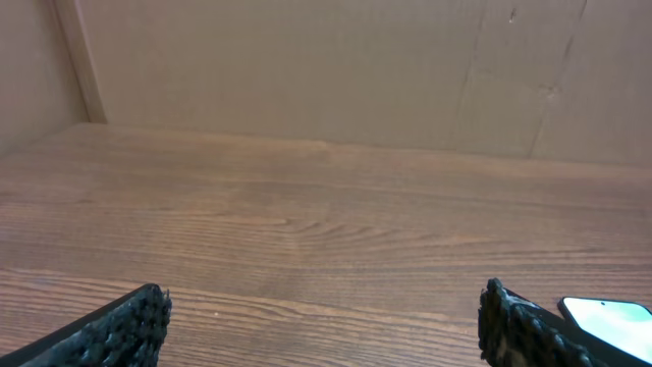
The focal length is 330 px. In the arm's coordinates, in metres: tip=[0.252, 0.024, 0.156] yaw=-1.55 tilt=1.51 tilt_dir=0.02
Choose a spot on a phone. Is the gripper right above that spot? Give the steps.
Phone: at (616, 320)
Spot straight below the gripper: below the picture
Offset right in the picture ≈ 0.268 m
Offset up in the picture ≈ 0.126 m
Picture right, in the arm's axes = (cos(yaw), sin(yaw)) = (cos(-1.55), sin(-1.55)) = (0.021, -1.000)
Picture up, in the arm's axes = (-sin(yaw), cos(yaw)) = (1.000, 0.021)
Move = offset right × picture right + offset up × picture up = 0.268 × (0.021, -1.000) + 0.126 × (1.000, 0.021) = (0.132, -0.265) m
Goal = tip + move = (0.252, 0.024) + (0.132, -0.265) = (0.384, -0.241) m
Distance to move = √(0.132² + (-0.265)²) = 0.296 m
Lined up (within 0.02 m)? 0.296 ≥ 0.02, so no
